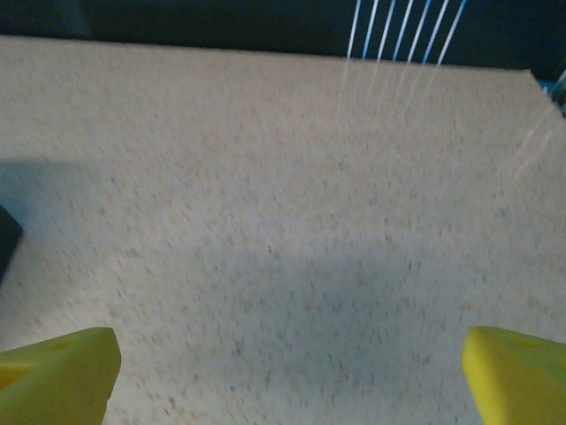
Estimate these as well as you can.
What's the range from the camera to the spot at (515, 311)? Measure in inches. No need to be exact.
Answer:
Around 9 in
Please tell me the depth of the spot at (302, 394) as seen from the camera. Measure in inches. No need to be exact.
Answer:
Around 8 in
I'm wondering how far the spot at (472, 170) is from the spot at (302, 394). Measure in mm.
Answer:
Around 242 mm
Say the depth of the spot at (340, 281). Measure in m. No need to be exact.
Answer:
Around 0.23 m
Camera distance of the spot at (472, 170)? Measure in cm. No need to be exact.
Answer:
Around 31 cm
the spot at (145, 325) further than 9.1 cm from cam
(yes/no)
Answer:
Yes
